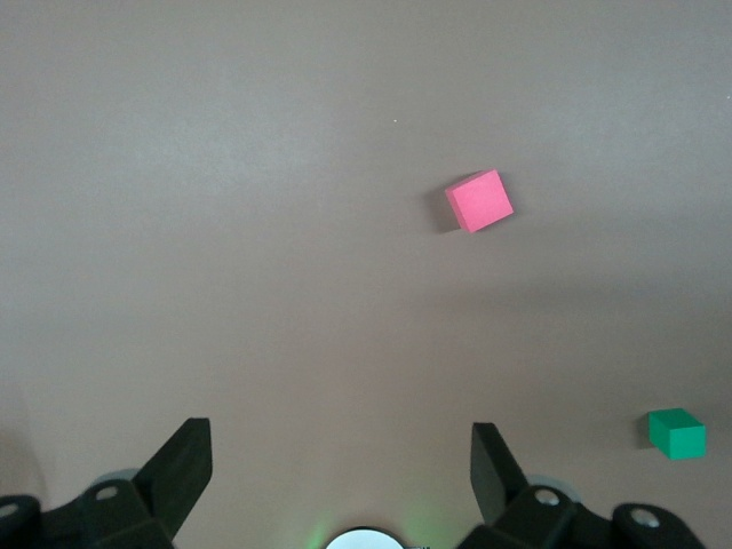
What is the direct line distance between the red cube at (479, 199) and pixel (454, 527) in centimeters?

53.5 cm

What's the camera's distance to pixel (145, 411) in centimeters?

68.8 cm

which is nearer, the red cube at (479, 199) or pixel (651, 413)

the red cube at (479, 199)

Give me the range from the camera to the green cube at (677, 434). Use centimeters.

62.5 cm

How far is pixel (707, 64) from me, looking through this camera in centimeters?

56.3 cm

